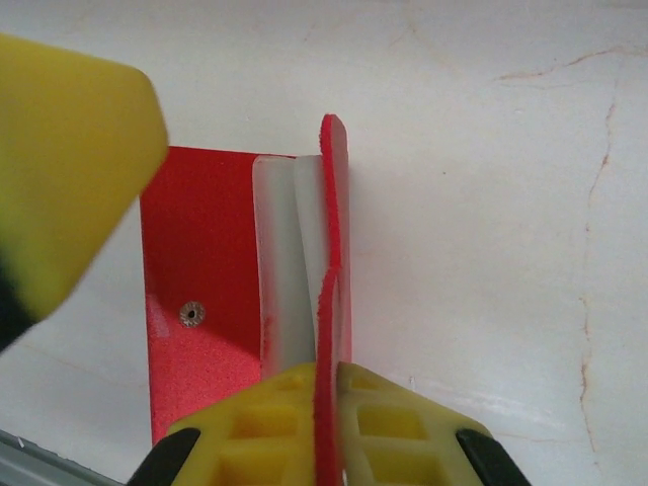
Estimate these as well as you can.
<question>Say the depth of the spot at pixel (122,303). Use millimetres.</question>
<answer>196 millimetres from the camera.</answer>
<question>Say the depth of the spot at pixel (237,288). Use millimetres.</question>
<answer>152 millimetres from the camera.</answer>
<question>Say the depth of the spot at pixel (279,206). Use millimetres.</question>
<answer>133 millimetres from the camera.</answer>
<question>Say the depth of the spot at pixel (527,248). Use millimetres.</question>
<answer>140 millimetres from the camera.</answer>
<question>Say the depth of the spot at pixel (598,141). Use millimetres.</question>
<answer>131 millimetres from the camera.</answer>
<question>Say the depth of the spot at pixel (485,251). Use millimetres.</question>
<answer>144 millimetres from the camera.</answer>
